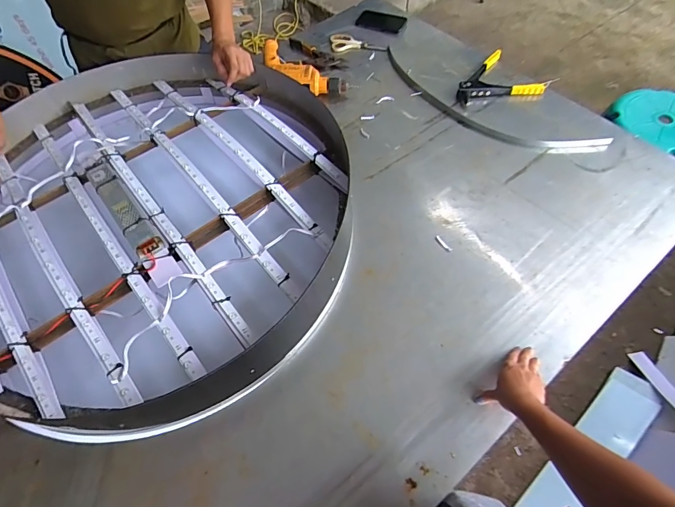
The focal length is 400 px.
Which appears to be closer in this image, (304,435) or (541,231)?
(304,435)

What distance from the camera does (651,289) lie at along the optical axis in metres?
1.667

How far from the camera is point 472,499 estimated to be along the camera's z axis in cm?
63.3

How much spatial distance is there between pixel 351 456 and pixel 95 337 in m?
0.489

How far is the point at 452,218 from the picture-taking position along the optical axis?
0.932 metres

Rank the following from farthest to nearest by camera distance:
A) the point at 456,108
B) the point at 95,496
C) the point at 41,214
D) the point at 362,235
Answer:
the point at 456,108 → the point at 41,214 → the point at 362,235 → the point at 95,496

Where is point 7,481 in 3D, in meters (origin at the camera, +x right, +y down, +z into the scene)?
(-0.556, 0.384, 0.671)

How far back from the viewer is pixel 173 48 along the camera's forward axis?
1111mm

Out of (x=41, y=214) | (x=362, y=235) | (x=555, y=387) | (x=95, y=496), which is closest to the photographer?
(x=95, y=496)

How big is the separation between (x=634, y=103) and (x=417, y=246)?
99.3 centimetres

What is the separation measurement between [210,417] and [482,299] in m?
0.562

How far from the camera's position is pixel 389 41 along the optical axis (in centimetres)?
138.8

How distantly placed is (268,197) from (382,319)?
0.356 meters

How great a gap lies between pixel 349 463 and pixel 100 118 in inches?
41.24

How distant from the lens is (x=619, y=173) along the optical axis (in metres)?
1.011

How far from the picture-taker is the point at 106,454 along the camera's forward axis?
0.684m

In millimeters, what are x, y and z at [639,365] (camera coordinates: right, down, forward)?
(1125, 417, 1478)

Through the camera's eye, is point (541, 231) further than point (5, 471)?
Yes

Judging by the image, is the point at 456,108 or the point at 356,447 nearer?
the point at 356,447

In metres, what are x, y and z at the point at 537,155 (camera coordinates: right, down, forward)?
(0.527, -0.258, 1.046)

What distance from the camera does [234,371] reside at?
0.699m

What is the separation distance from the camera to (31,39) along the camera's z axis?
5.205ft

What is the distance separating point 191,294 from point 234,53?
1.931 feet
